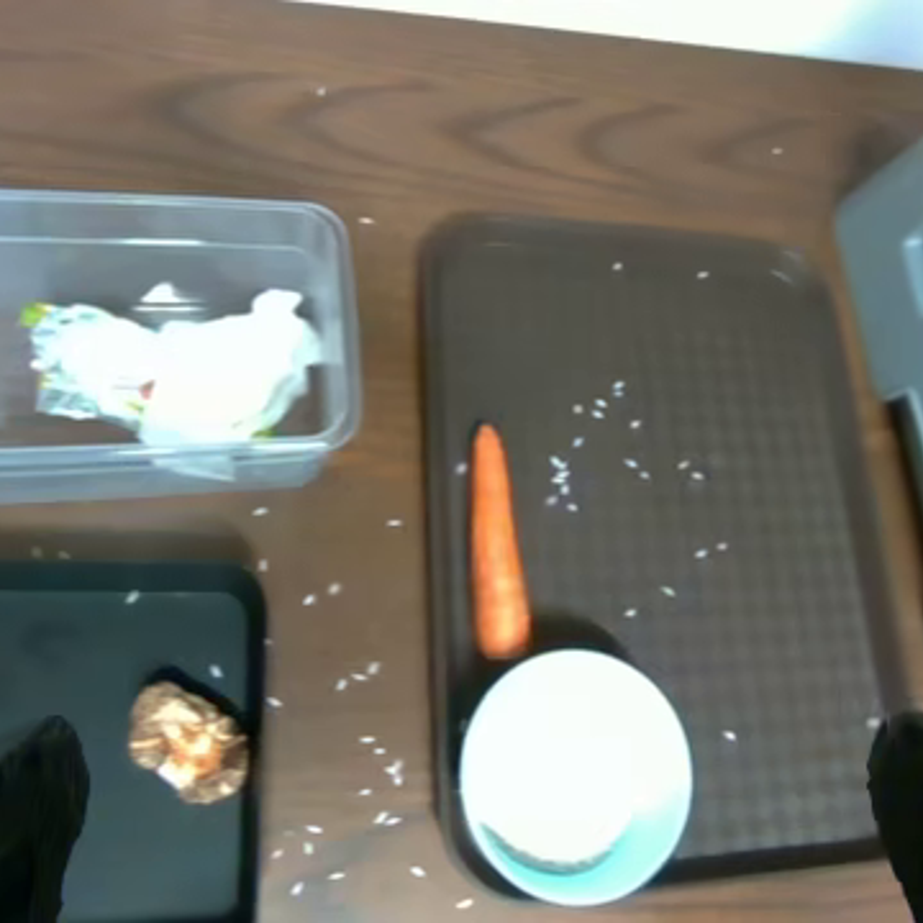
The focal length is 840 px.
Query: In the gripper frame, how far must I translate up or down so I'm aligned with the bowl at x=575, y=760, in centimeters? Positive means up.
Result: -26.8
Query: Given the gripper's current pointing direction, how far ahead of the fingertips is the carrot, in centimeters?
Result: 32.5
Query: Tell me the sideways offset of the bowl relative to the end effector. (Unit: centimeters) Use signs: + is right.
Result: 5.0
